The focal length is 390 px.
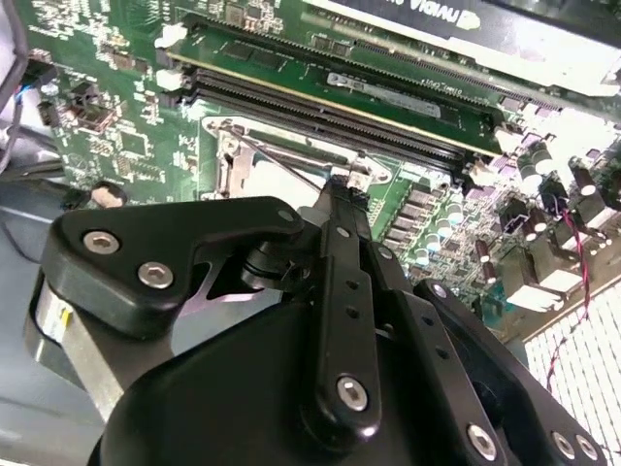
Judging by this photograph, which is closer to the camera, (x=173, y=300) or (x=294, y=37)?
(x=173, y=300)

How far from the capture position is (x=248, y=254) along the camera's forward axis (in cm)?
10.6

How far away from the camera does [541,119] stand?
16.8cm

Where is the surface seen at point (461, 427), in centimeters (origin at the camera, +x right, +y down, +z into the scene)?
(2.6, 3.3, 6.4)

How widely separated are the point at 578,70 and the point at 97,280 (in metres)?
0.11

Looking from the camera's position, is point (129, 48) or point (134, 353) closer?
point (134, 353)

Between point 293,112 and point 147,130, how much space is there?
8.6 cm

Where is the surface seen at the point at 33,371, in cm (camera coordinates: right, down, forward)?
(-15.8, 8.0, 21.8)

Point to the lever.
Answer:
(297, 174)

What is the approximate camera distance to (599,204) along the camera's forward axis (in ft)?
0.59

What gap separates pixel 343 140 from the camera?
18.8cm

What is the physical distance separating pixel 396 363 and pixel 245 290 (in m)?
0.04

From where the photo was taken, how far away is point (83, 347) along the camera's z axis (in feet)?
0.23

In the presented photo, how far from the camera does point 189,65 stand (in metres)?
0.17

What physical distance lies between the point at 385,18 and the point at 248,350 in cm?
7.7

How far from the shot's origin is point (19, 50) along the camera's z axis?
17.3 cm

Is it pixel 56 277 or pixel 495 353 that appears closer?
pixel 56 277

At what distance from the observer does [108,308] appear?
0.223 ft
